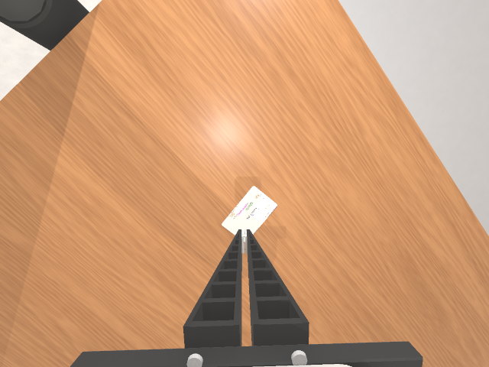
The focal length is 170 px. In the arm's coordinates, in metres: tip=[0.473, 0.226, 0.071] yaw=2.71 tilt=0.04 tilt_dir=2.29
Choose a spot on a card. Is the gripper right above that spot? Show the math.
Card: at (250, 212)
Going straight down, the gripper lands at: (240, 205)
Offset right in the image ≈ 0.016 m
Offset up in the image ≈ -0.013 m
Image right, in the arm's axes = (cos(yaw), sin(yaw)) = (cos(2.71), sin(2.71)) = (-0.908, 0.418)
Image up, in the arm's axes = (-sin(yaw), cos(yaw)) = (-0.418, -0.908)
Move = offset right × image right + offset up × image up = 0.016 × (-0.908, 0.418) + (-0.013) × (-0.418, -0.908) = (-0.009, 0.018) m
Goal = tip + move = (0.473, 0.226) + (-0.009, 0.018) = (0.464, 0.244) m
Distance to move = √((-0.009)² + 0.018²) = 0.02012 m
Lined up (within 0.02 m)? 0.02012 ≥ 0.02, so no
